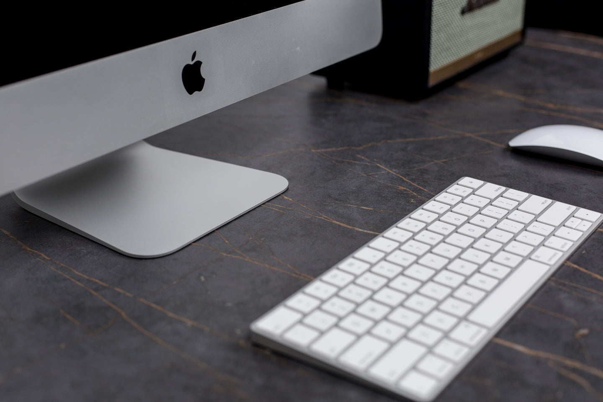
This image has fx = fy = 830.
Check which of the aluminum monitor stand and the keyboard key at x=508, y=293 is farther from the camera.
The farther one is the aluminum monitor stand.

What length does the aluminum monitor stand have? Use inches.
Around 8.5 inches, longest side.

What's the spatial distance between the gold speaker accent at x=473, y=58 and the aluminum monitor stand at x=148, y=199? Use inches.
Straight line: 18.6 inches.

